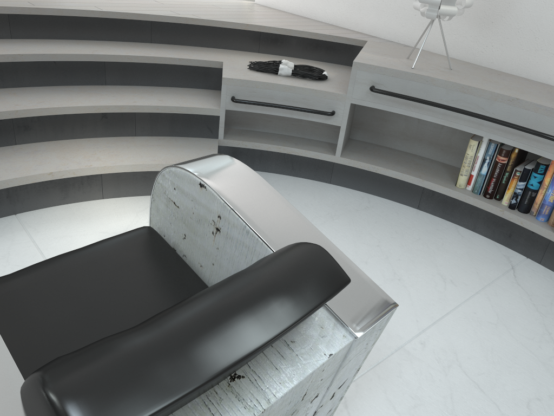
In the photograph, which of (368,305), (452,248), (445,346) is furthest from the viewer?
(452,248)

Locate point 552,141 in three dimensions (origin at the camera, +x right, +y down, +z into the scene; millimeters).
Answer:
(1190, -226, 2070)

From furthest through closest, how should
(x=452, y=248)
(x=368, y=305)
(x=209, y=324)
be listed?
(x=452, y=248) → (x=368, y=305) → (x=209, y=324)

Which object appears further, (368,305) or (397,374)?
(397,374)

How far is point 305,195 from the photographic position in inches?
101

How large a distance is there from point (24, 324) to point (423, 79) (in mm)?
1986

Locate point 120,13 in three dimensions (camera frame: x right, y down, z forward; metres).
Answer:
(-0.94, -1.08, 2.89)

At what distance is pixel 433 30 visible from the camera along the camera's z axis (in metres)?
2.88

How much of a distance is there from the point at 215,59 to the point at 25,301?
2.07 meters

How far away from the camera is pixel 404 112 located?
242cm

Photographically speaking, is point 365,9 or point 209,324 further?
point 365,9

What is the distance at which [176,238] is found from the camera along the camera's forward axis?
1.32 meters

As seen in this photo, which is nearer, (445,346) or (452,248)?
(445,346)

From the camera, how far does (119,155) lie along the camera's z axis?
233cm

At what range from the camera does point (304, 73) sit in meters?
2.66

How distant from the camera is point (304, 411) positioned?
3.26ft

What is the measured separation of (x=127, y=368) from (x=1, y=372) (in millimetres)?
231

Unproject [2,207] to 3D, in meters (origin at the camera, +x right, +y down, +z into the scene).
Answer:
(-1.17, 0.06, 2.04)

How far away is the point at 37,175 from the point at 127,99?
2.20 feet

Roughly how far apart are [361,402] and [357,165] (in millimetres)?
1442

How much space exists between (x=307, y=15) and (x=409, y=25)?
3.01 feet

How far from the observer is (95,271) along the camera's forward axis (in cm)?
116

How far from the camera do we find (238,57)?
2.96m
